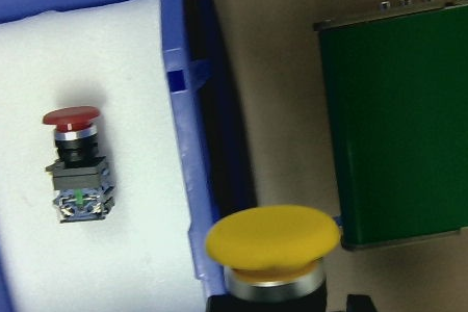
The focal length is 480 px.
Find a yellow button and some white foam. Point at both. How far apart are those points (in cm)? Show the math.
Yellow button: at (273, 240), depth ≈ 14.9 cm
White foam: at (85, 282), depth ≈ 37.9 cm
Difference in the image plane ≈ 15.9 cm
Depth difference = 37.9 - 14.9 = 23.0 cm
Total distance = sqrt(difference in the image plane^2 + depth difference^2) = sqrt(15.9^2 + 23.0^2) = 28.0 cm
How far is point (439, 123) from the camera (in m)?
0.326
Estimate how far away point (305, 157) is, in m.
0.389
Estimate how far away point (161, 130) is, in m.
0.358
